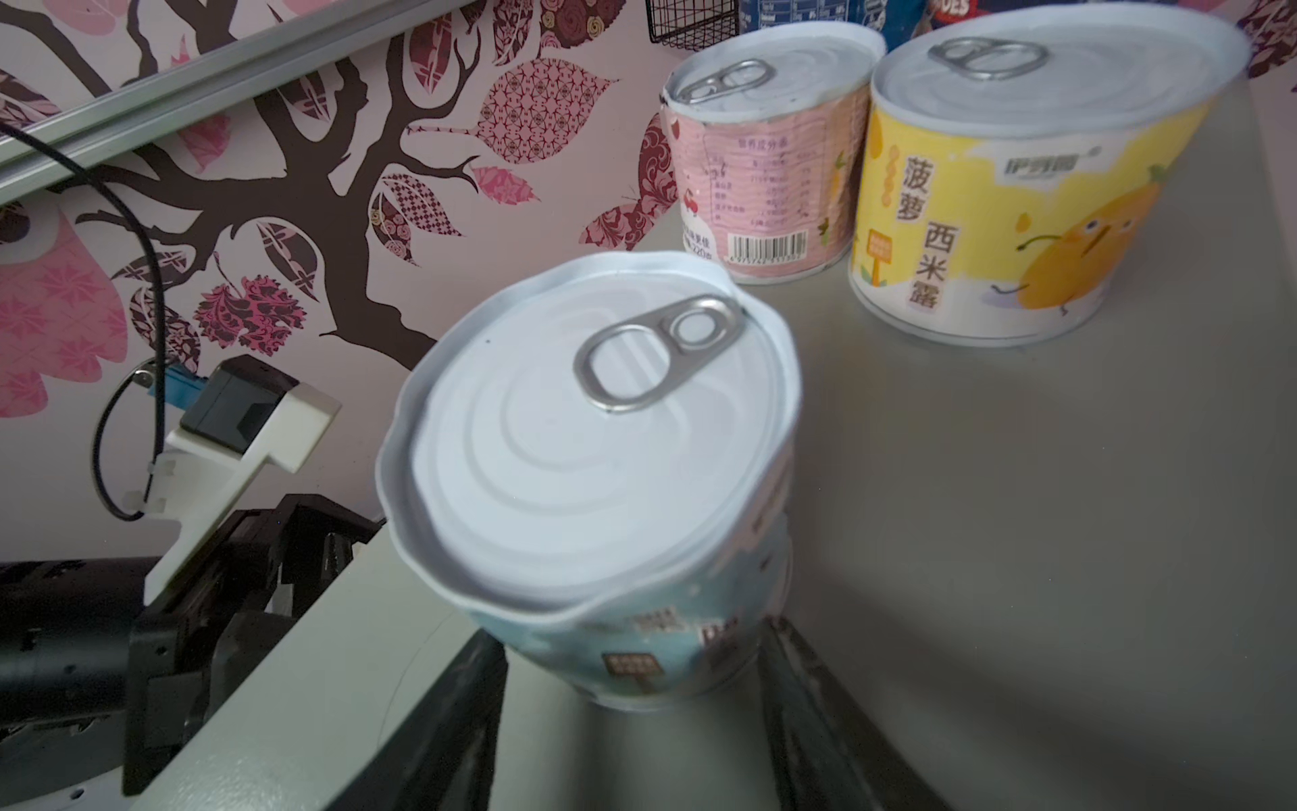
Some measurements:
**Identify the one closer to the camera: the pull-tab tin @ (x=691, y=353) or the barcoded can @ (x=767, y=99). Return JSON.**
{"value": "pull-tab tin"}

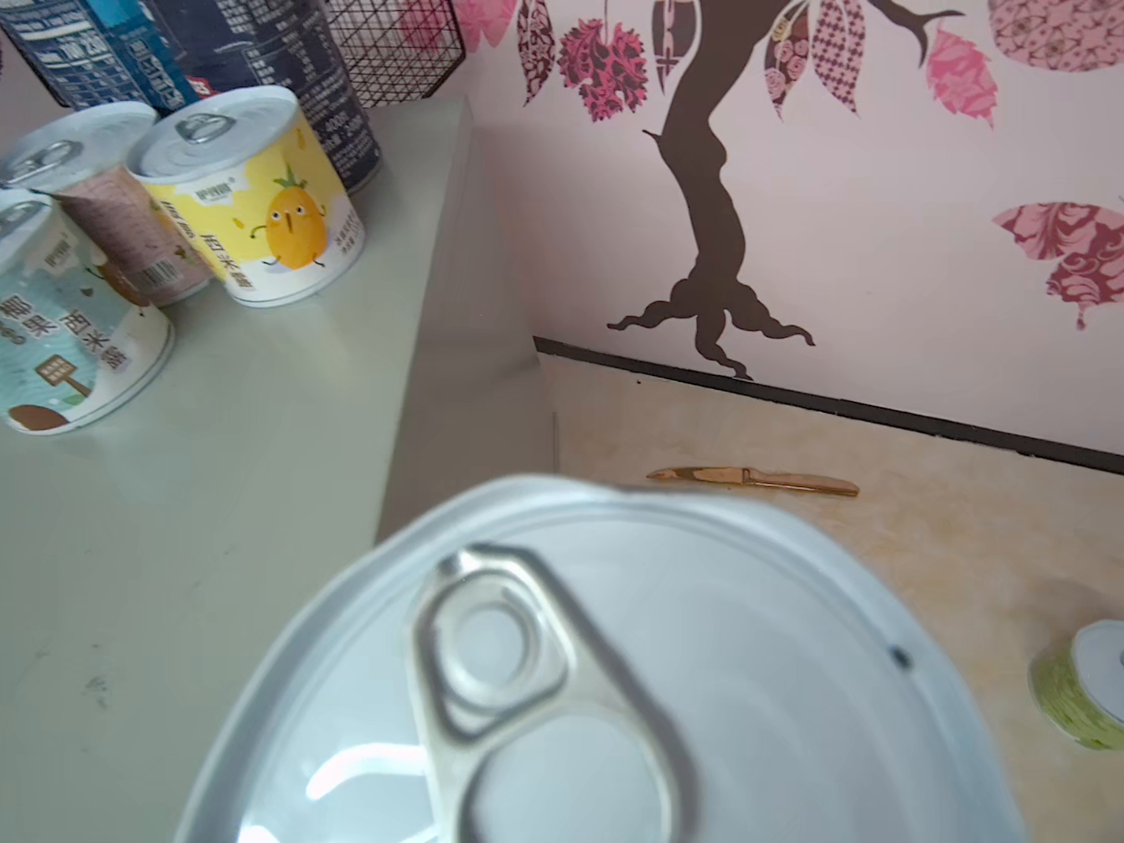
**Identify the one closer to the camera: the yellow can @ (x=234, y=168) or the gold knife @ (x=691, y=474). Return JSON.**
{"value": "yellow can"}

